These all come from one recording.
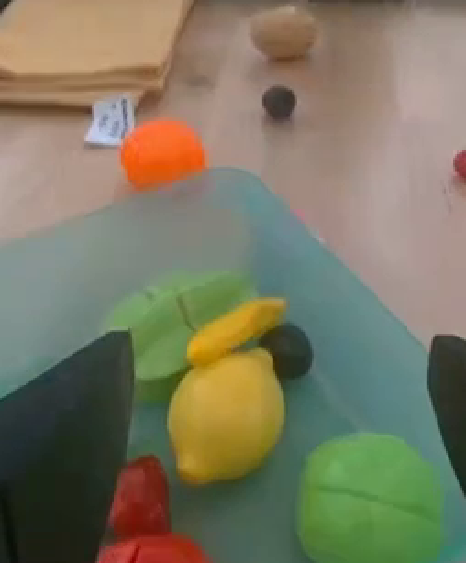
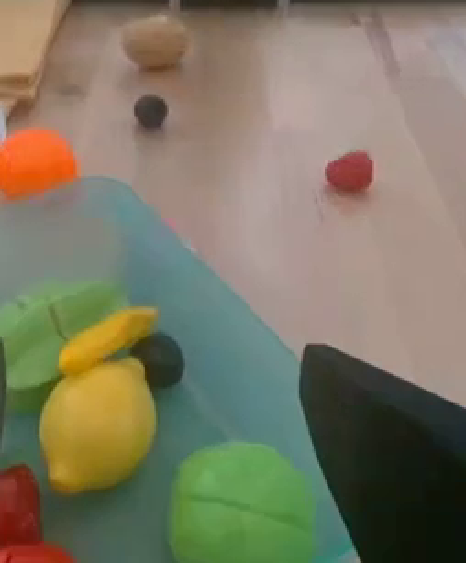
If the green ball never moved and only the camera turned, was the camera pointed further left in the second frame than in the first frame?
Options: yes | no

no

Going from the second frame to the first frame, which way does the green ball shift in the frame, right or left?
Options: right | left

right

